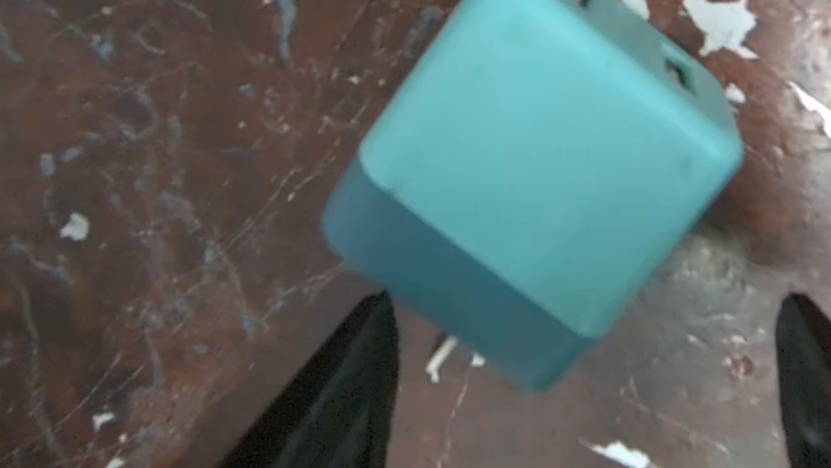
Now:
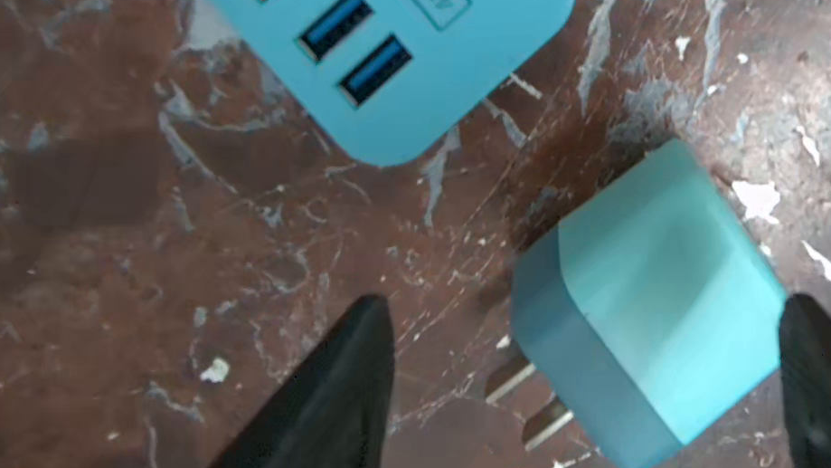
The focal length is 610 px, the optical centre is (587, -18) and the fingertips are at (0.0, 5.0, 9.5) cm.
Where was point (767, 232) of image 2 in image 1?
[739, 70]
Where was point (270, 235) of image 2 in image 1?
[105, 69]
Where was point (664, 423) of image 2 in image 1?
[549, 315]
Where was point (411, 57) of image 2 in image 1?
out of view
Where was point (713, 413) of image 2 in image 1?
[619, 294]
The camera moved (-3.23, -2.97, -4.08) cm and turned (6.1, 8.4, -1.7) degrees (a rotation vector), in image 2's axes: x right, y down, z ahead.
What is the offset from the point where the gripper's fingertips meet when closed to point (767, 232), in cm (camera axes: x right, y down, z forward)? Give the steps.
Same point in image 1: (739, 70)
Lens distortion: small
Corrected for the turn = (739, 70) rotated by (-6.1, -8.4, 1.7) degrees = (645, 138)
Shift in x = 645 - 767 = -122 px
Pixels from centre = 645 - 587 = 58 px
Depth = (focal length * move right - pixels from centre * move ahead) / shift = (610 * (-3.23) - 58 * (-4.08)) / (-122) = (-1970.3 - (-236.64)) / (-122) = -1733.66 / (-122) = 14.2 cm
Right of the camera: about 4.2 cm
Down from the camera: about 5.4 cm
Offset = (right, down, depth) - fingertips = (4.2, 5.4, 14.2) - (0.0, 5.0, 9.5) = (4.2, 0.4, 4.7) cm
Between the fingers? no
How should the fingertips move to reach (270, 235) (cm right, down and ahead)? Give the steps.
Same point in image 1: (105, 69)
Lens distortion: small
Corrected for the turn = (105, 69) rotated by (-6.1, -8.4, 1.7) degrees = (-78, 136)
Shift in x = -78 - 270 = -348 px
Pixels from centre = -78 - 587 = -665 px
Depth = (focal length * move right - pixels from centre * move ahead) / shift = (610 * (-3.23) - (-665) * (-4.08)) / (-348) = (-1970.3 - 2713.2) / (-348) = -4683.5 / (-348) = 13.5 cm
Right of the camera: about -7.1 cm
Down from the camera: about 5.2 cm
Offset = (right, down, depth) - fingertips = (-7.1, 5.2, 13.5) - (0.0, 5.0, 9.5) = (-7.1, 0.2, 4.0) cm
Between the fingers? no
